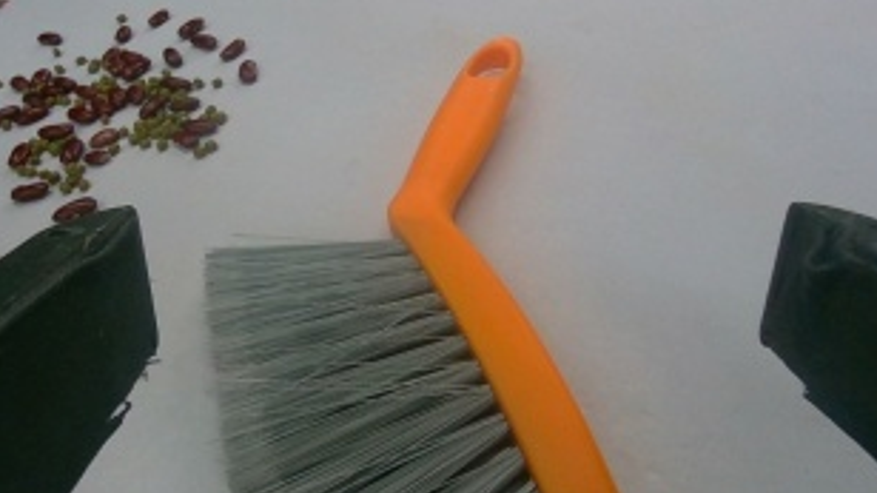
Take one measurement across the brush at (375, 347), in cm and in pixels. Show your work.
Actual span: about 7.9 cm
Endpoints: (217, 385), (522, 313)
Apparent span = sqrt((522 - 217)^2 + (385 - 313)^2) = 313 px
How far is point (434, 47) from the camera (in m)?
0.285
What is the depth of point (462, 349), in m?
0.153
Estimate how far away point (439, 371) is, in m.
0.149
